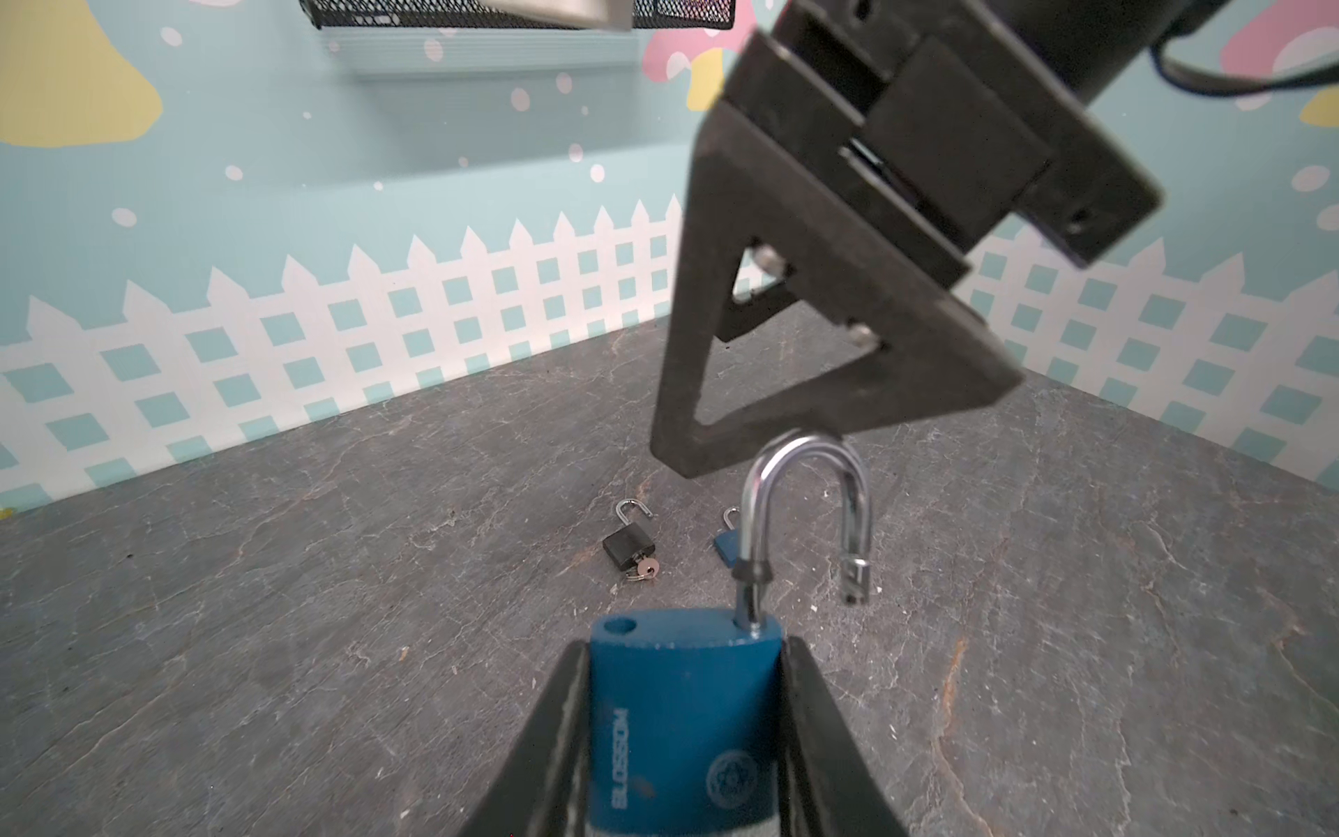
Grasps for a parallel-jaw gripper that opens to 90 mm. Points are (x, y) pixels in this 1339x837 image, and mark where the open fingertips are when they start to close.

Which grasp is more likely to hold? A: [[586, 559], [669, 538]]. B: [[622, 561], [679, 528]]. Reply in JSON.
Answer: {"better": "A", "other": "finger_hits_object"}

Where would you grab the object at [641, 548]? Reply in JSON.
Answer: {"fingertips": [[605, 575], [662, 537]]}

